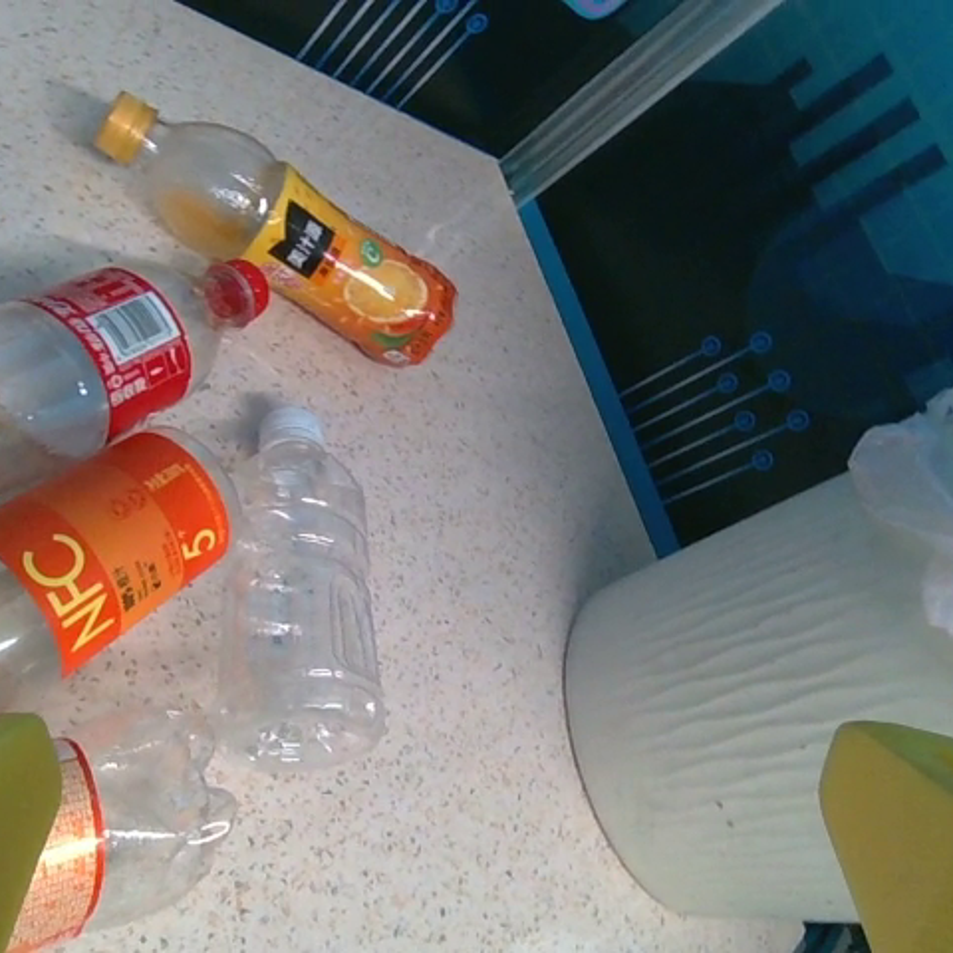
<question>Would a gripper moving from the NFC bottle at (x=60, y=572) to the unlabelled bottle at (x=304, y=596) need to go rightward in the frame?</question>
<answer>yes</answer>
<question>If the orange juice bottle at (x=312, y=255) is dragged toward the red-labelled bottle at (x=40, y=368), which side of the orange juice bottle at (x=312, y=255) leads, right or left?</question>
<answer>left</answer>
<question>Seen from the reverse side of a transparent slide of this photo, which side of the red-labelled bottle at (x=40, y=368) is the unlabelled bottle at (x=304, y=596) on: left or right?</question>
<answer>left</answer>
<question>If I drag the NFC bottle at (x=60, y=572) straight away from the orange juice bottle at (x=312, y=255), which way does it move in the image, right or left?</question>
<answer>left</answer>
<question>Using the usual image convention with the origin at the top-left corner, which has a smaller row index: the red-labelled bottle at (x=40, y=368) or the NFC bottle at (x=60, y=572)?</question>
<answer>the red-labelled bottle</answer>
